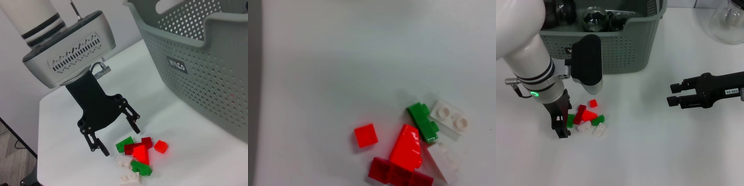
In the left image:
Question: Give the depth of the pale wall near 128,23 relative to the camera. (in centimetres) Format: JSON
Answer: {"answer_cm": 77.2}

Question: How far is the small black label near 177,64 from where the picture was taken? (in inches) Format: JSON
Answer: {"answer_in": 13.9}

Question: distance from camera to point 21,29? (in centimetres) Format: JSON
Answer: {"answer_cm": 27.9}

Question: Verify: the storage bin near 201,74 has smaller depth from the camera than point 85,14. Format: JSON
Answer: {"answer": true}

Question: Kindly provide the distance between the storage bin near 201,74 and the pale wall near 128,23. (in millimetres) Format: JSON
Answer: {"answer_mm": 523}

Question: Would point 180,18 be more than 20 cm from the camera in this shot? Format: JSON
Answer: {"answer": true}

